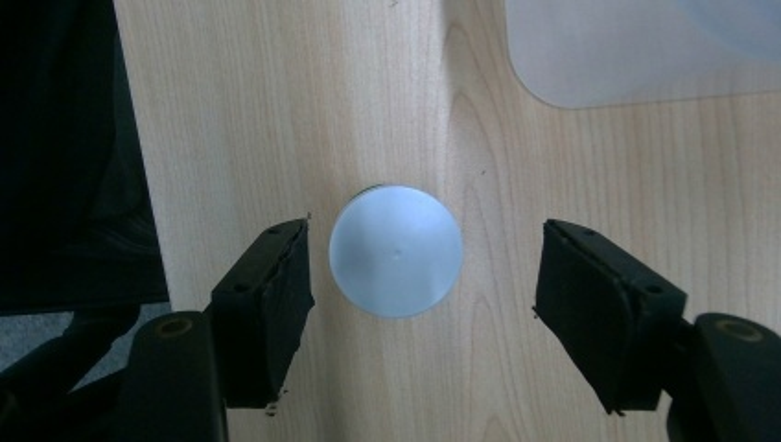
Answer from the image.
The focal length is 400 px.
Set the gripper width for the white cap at pixel column 396, row 247: how wide is it? Roughly 3.9 centimetres.
What's the distance from my viewpoint to the white cap at pixel column 396, row 247? Roughly 11.9 centimetres.
